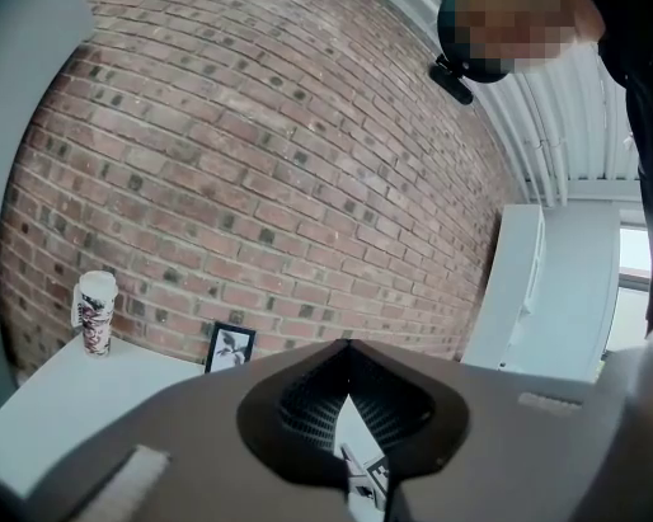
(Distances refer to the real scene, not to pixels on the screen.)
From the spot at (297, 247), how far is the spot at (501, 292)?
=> 120.5 centimeters.
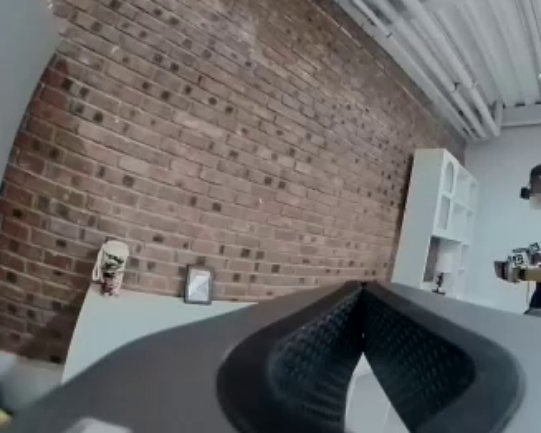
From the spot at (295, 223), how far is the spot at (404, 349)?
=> 122.5 centimeters.
